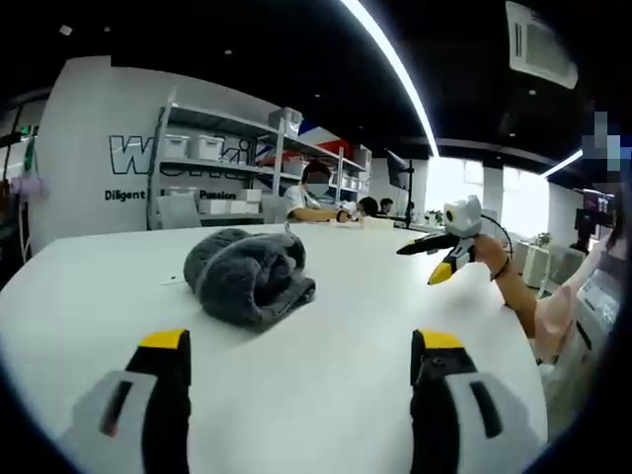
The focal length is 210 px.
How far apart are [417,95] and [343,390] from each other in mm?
3279

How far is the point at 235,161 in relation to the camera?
2.633m

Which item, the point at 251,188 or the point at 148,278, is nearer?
the point at 148,278

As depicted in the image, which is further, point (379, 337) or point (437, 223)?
point (437, 223)

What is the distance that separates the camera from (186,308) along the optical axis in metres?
0.256

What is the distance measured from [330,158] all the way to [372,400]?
3.954 meters

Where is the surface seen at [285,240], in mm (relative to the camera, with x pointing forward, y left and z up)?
(355, 44, -5)

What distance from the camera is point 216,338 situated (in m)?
0.209

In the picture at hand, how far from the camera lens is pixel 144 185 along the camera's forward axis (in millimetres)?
1688

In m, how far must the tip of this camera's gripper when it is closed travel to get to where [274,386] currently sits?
0.095

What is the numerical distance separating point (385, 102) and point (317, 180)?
2440 mm

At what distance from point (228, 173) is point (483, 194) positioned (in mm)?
5784

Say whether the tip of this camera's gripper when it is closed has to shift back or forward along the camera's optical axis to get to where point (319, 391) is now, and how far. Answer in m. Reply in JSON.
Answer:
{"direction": "forward", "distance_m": 0.027}

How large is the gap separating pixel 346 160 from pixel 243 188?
219.8 cm

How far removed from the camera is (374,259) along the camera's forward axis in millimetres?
656

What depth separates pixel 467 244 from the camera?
0.320 m

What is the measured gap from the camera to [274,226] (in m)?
1.202

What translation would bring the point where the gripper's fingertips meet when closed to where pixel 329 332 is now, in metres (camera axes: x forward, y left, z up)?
(0.128, -0.026, -0.073)

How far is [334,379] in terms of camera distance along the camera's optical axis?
16.8 centimetres

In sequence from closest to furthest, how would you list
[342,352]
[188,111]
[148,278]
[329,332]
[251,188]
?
1. [342,352]
2. [329,332]
3. [148,278]
4. [188,111]
5. [251,188]

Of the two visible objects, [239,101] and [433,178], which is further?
[433,178]

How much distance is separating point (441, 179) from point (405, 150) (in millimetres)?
1286

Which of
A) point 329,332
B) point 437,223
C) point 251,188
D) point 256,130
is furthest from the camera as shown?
point 437,223

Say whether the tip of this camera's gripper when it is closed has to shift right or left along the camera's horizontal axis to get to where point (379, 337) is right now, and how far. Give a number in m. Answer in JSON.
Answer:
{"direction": "right", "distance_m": 0.092}

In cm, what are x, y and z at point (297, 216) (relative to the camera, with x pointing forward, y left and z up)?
(170.8, 11.5, 17.3)

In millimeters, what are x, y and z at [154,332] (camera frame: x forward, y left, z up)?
(182, 194, -117)

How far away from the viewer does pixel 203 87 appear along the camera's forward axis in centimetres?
200.5
